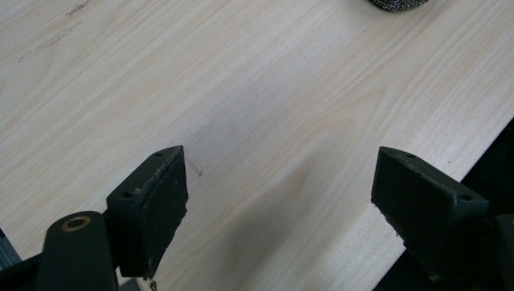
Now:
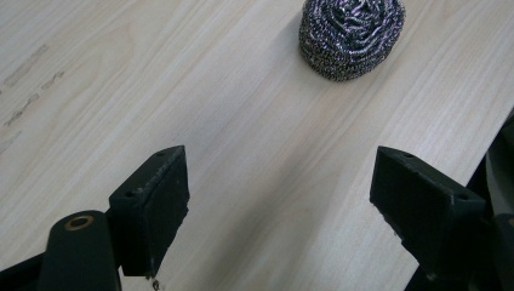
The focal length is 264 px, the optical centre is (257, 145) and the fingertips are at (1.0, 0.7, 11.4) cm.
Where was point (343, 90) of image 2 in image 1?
[392, 21]
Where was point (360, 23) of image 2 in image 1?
out of view
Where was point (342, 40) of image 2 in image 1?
out of view
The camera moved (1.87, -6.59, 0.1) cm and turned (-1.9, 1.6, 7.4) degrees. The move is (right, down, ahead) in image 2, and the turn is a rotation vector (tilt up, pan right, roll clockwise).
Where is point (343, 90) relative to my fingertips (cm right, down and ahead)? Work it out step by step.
Match in image 1: (392, 21)
Lens distortion: small
Corrected for the turn = (392, 21) rotated by (1.9, -1.6, -7.4) degrees = (367, -4)
Shift in y = -4 - 90 = -94 px
Pixels from centre = -4 - 145 = -149 px
Depth = (focal length * move down - pixels from centre * move ahead) / shift = (264 * (-6.59) - (-149) * 0.1) / (-94) = (-1739.76 - (-14.9)) / (-94) = -1724.86 / (-94) = 18.3 cm
Right of the camera = (x - centre x) * depth / focal length = (343 - 257) * 18.3 / 264 = 6.0 cm
Down from the camera = (y - centre y) * depth / focal length = (90 - 145) * 18.3 / 264 = -3.8 cm
Offset = (right, down, depth) - fingertips = (6.0, -3.8, 18.3) - (1.0, 0.7, 11.4) = (5.0, -4.5, 6.9) cm
If I closed now, would that point be between the fingertips? no
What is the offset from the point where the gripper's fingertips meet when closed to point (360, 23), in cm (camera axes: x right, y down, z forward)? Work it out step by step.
Match in image 1: out of view, so can't triangulate
Estimated depth ≈ 14.3 cm
Right of the camera ≈ 5.7 cm
Down from the camera ≈ -6.7 cm
Offset = (right, down, depth) - fingertips = (5.7, -6.7, 14.3) - (1.0, 0.7, 11.4) = (4.7, -7.4, 2.9) cm
If I closed now, would that point be between the fingertips? no
